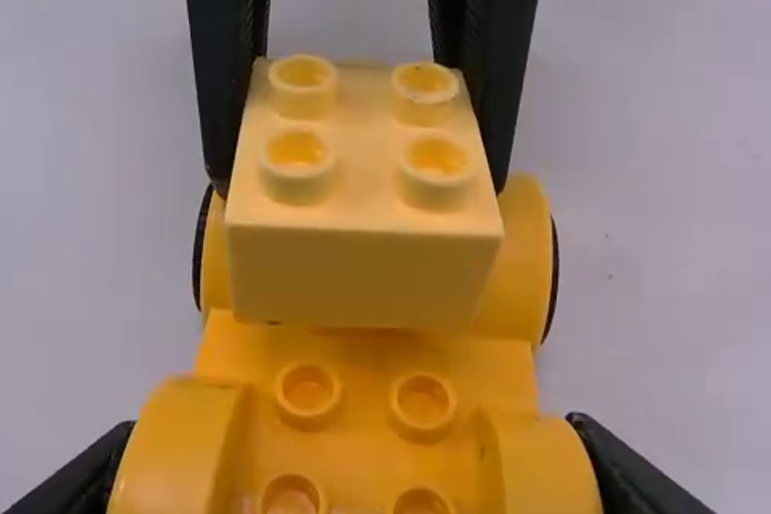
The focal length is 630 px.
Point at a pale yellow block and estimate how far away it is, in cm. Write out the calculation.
Location: (365, 266)
Endpoints: (230, 185), (497, 202)
Span in pixels = sqrt((497 - 230)**2 + (202 - 185)**2) = 268 px
Physical span ~ 3.4 cm
Depth = focal length * physical span / span in pixels = 630 * 3.4 / 268 = 8.0 cm
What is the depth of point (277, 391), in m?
0.087
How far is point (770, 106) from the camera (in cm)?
18.2
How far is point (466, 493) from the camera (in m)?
0.082
